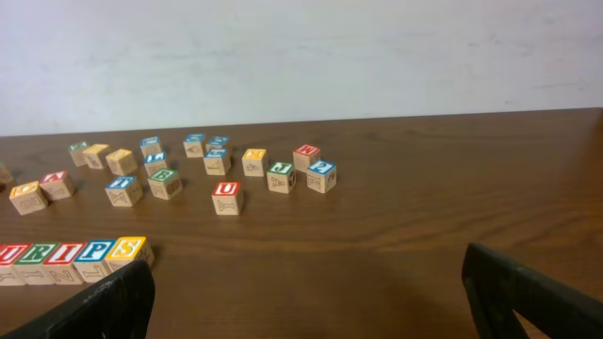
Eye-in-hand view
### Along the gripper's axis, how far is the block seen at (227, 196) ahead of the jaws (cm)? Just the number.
25.0

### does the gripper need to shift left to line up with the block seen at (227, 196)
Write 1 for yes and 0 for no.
1

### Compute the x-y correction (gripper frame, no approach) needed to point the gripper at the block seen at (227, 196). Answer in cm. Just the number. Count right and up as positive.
[-8.7, -11.4]

